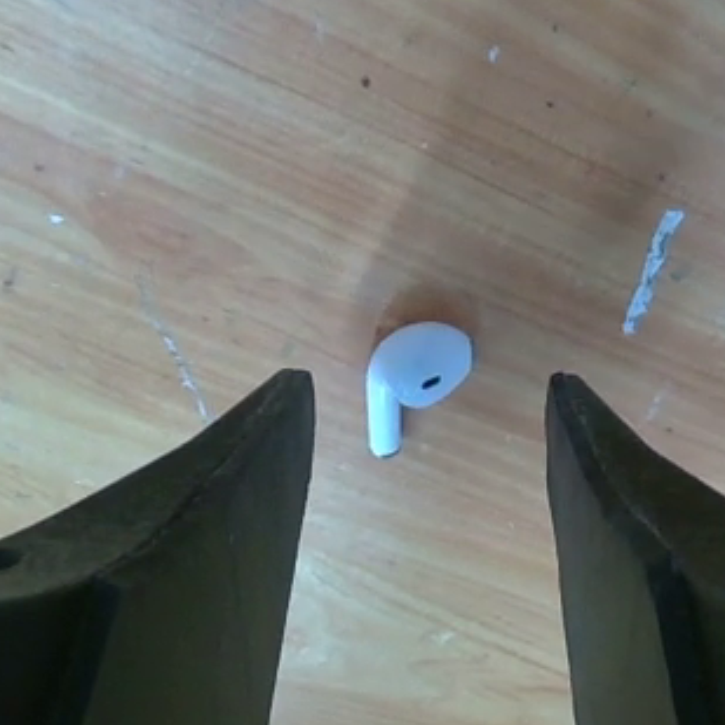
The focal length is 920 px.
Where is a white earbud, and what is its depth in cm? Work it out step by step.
Pixel: (423, 360)
Edge pixels: (376, 352), (432, 405)
Size in the image = √((432 - 376)² + (405 - 352)²) = 77 px
Real size ≈ 1.4 cm
Depth = focal length × real size / size in the image = 920 × 1.4 / 77 = 16.7 cm
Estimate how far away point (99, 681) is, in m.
0.063
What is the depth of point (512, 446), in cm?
18.2
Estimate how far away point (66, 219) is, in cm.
15.9
